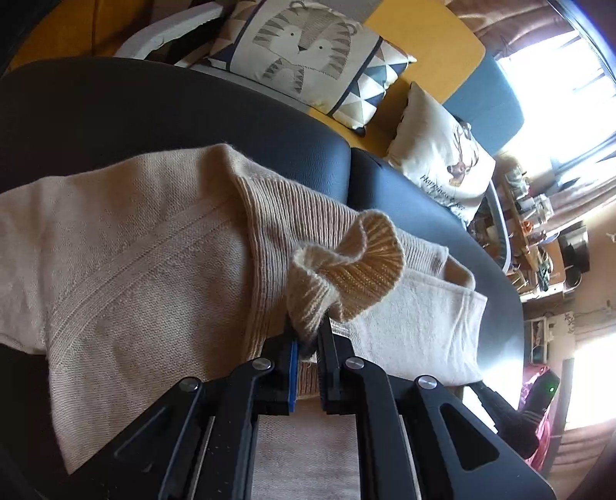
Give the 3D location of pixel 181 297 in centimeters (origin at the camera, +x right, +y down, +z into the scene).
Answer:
(-8.2, 2.7, 14.1)

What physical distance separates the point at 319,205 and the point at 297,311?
0.385 ft

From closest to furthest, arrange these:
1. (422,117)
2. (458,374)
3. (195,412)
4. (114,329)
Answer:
(195,412) → (114,329) → (458,374) → (422,117)

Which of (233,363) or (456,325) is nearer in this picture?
(233,363)

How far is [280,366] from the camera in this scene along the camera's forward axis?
0.080 metres

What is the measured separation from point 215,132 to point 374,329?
245mm

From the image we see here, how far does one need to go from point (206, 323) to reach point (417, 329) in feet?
0.688

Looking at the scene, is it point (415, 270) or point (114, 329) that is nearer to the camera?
point (114, 329)

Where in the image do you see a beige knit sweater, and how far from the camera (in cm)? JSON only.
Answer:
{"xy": [146, 277], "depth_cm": 13.3}

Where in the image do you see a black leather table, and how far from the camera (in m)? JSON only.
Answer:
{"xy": [193, 123], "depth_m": 0.193}

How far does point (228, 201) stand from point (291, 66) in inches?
21.31

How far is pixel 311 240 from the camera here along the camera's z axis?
0.191 meters

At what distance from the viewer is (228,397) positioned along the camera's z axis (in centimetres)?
6.0

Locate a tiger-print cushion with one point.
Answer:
(308, 50)

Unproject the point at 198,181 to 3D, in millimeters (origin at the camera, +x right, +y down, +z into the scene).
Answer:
(-84, -59, 165)

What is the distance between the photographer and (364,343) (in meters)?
0.196

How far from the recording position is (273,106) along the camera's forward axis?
251 mm

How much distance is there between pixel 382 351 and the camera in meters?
0.203

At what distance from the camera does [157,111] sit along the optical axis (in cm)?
17.8

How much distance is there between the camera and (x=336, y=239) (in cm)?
20.1
